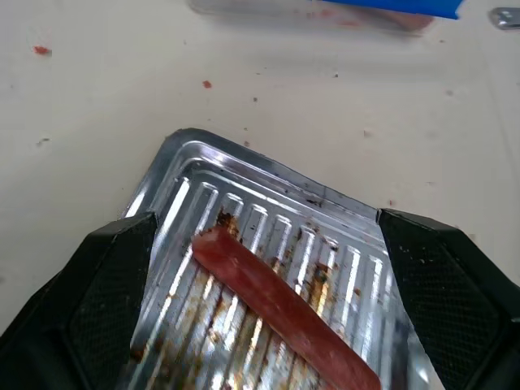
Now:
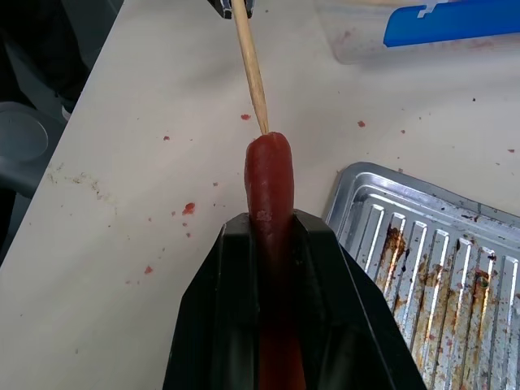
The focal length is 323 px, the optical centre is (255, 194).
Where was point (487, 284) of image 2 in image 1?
[325, 279]
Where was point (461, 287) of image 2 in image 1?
[297, 283]
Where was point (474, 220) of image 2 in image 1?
[318, 206]
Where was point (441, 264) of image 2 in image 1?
[278, 257]
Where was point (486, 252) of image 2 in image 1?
[328, 242]
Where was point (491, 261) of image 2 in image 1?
[333, 252]
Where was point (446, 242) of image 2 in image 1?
[286, 231]
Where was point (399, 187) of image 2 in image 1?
[237, 162]
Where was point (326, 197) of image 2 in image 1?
[142, 170]
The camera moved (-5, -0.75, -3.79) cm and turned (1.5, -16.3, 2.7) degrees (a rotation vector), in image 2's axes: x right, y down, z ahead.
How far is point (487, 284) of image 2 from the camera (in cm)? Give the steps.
In image 1: (325, 279)
Lens distortion: small
Without the rotation = (325, 279) rotated by (-1.5, 16.3, -2.7) degrees = (436, 292)
Parallax in x = 436 - 487 = -51 px
Pixels from centre = 436 - 255 = 181 px
Depth = (focal length * move right - pixels from centre * move ahead) / parallax = (323 * (-5) - 181 * (-3.79)) / (-51) = (-1615 - (-685.99)) / (-51) = -929.01 / (-51) = 18.2 cm
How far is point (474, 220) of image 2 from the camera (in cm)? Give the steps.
In image 1: (318, 206)
Lens distortion: small
Without the rotation = (318, 206) rotated by (-1.5, 16.3, -2.7) degrees = (423, 211)
Parallax in x = 423 - 474 = -51 px
Pixels from centre = 423 - 255 = 168 px
Depth = (focal length * move right - pixels from centre * move ahead) / parallax = (323 * (-5) - 168 * (-3.79)) / (-51) = (-1615 - (-636.72)) / (-51) = -978.28 / (-51) = 19.2 cm
